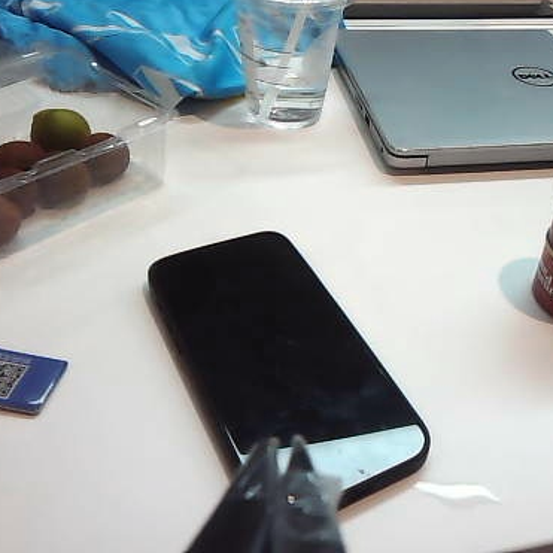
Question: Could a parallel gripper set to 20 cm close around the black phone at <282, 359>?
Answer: yes

